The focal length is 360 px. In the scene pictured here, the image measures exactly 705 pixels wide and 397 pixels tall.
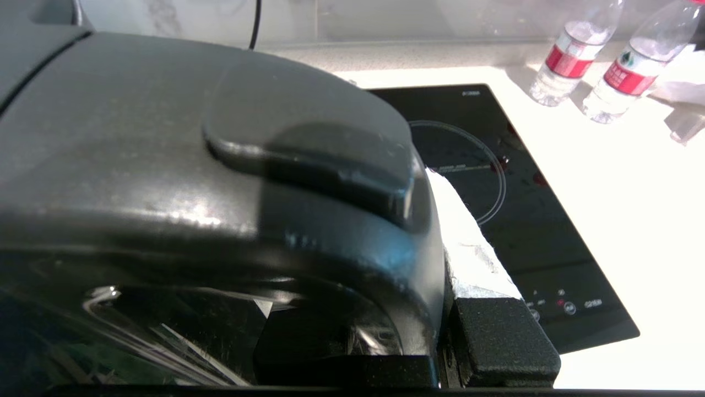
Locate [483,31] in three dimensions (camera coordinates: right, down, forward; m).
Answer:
(0.226, -0.300, 0.626)

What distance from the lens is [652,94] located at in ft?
2.148

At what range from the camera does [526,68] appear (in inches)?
26.82

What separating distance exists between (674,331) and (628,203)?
186 mm

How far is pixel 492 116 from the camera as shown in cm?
59.0

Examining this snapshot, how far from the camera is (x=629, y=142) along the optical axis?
0.602m

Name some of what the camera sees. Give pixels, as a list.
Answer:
- kettle (209,165)

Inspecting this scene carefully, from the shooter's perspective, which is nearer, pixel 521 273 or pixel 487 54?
pixel 521 273

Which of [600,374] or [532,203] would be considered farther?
[532,203]

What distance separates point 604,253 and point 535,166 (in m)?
0.149

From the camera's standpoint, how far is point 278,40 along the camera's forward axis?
0.554 meters

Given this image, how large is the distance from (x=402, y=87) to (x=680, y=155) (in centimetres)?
48.0

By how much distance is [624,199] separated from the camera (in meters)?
0.524

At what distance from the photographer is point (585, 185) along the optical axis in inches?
20.93

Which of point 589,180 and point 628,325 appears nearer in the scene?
point 628,325

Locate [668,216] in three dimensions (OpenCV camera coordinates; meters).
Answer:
(0.454, 0.021, 0.512)

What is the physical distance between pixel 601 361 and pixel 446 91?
0.443m

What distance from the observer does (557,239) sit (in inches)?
18.22
